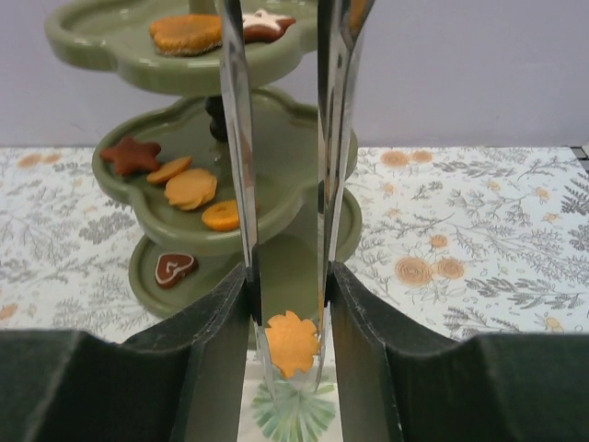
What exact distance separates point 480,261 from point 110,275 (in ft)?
1.403

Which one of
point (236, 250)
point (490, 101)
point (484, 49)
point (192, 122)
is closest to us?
point (236, 250)

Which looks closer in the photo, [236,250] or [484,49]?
[236,250]

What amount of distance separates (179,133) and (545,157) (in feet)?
1.628

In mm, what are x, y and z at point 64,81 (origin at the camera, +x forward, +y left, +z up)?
(538, 346, 216)

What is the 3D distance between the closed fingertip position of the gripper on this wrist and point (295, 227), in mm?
300

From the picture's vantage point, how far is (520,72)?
0.470 m

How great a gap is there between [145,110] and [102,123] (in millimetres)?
90

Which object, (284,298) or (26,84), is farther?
(26,84)

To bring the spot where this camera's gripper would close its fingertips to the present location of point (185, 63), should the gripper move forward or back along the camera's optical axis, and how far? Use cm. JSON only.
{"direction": "forward", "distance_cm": 3.8}

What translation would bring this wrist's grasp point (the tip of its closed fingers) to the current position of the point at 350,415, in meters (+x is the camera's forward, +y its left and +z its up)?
(-0.055, -0.016, -0.031)

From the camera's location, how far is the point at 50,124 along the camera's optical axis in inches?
23.80

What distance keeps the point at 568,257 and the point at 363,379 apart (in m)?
0.427

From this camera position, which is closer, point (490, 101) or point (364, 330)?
point (364, 330)

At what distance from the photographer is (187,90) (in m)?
0.193

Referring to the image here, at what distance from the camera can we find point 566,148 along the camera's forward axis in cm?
51.8

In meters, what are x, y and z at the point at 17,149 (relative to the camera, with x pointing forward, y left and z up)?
(0.645, 0.502, 0.136)

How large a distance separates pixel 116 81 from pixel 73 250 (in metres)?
0.253

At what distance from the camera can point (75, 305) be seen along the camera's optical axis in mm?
404

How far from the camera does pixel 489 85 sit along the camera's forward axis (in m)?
0.487

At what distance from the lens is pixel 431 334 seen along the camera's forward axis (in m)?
0.077

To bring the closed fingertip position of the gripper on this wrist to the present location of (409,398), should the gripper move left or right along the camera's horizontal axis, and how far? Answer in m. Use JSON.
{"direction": "right", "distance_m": 0.018}

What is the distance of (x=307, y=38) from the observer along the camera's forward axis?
0.229 metres

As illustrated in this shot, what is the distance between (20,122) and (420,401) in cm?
76.7

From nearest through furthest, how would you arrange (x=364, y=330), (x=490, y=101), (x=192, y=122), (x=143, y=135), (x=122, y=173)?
(x=364, y=330)
(x=122, y=173)
(x=143, y=135)
(x=192, y=122)
(x=490, y=101)

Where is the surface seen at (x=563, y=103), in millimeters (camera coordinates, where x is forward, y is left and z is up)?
(497, -374, 169)

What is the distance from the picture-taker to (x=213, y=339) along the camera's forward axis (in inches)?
2.98
